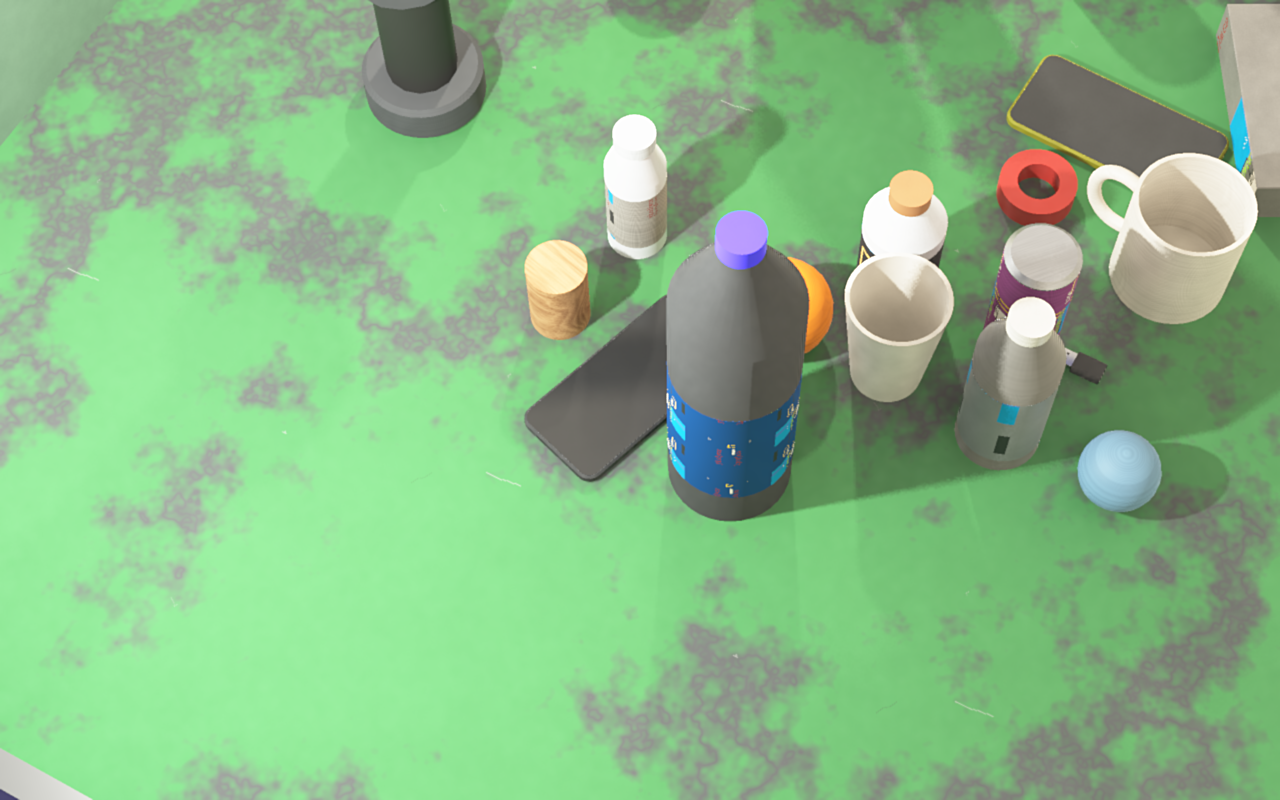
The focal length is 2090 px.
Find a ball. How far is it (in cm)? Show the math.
Location: (1119, 471)
Edge pixels: (1078, 471), (1160, 471)
Apparent span = 1160 - 1078 = 82 px
True span ≈ 5.5 cm
Distance from the camera = focal length × true span / apparent span = 2090 × 5.5 / 82 = 140.2 cm
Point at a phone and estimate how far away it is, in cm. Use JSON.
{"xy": [608, 399], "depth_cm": 150.6}
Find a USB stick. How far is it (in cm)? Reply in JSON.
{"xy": [1085, 366], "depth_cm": 151.2}
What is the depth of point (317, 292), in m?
1.561
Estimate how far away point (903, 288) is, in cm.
147.6
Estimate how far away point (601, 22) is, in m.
1.673
